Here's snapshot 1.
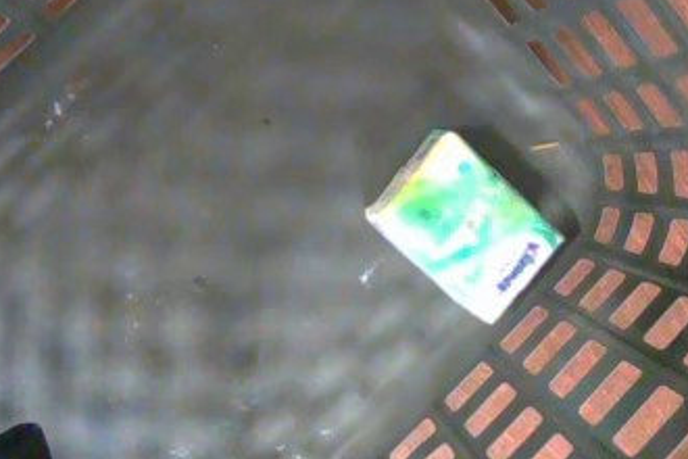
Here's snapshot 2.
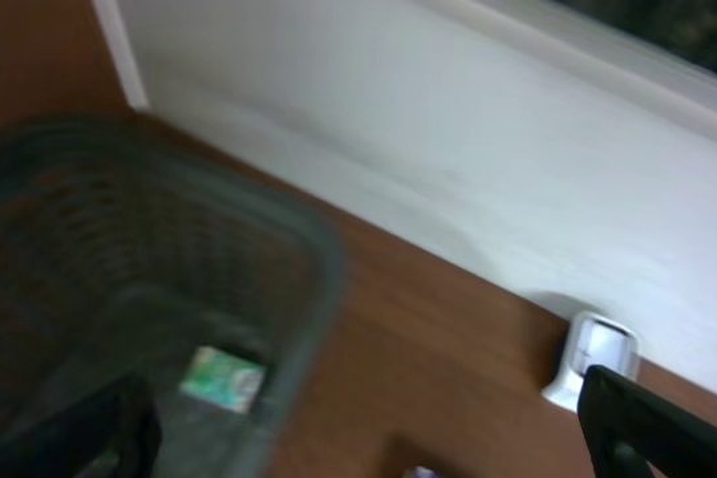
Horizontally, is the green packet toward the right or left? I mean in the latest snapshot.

Left

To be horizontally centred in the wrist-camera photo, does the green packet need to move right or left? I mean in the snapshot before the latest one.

Left

